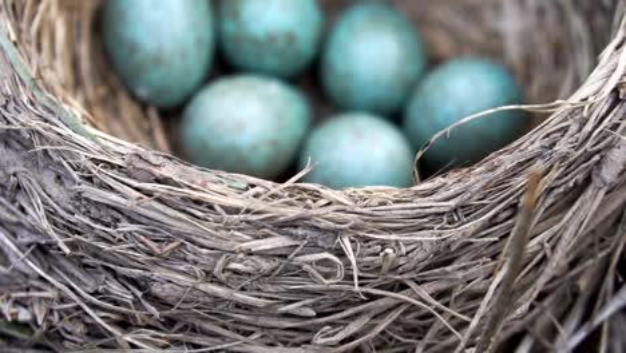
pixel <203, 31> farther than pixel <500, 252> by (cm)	4.3
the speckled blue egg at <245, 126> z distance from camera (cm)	28.1
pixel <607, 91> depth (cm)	25.4
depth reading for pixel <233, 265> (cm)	24.3
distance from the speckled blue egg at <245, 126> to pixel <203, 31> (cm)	2.8
